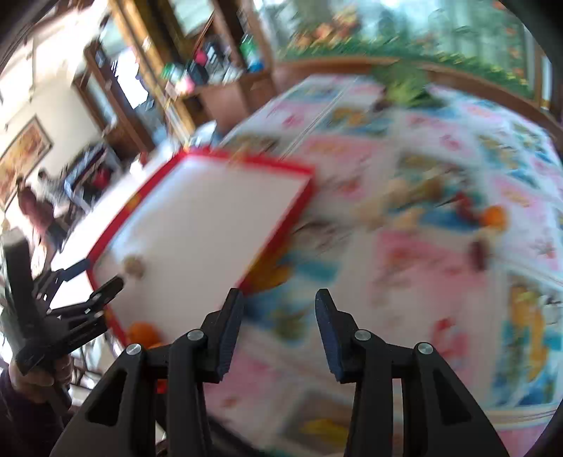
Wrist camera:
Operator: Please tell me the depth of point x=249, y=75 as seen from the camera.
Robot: I'd estimate 1.088m.
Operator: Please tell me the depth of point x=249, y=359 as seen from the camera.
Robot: I'd estimate 0.141m.
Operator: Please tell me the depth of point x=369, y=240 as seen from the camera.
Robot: I'd estimate 0.176m.
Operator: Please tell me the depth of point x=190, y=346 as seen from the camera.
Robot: I'd estimate 0.068m.
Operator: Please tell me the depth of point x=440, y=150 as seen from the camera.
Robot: I'd estimate 0.218m.
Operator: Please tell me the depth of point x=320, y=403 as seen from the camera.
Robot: I'd estimate 0.109m.
